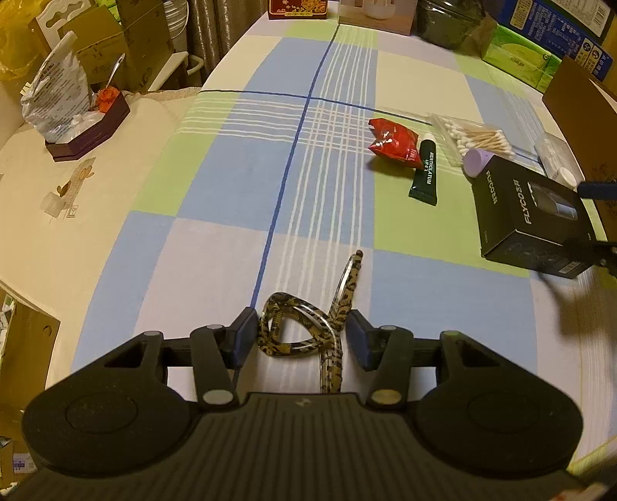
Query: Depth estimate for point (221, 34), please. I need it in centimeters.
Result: Close to 126.0 centimeters.
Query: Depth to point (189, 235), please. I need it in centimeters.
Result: About 20.4 centimeters.
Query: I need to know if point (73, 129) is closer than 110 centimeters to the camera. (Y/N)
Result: Y.
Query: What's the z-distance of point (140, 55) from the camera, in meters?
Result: Estimated at 0.798 meters.
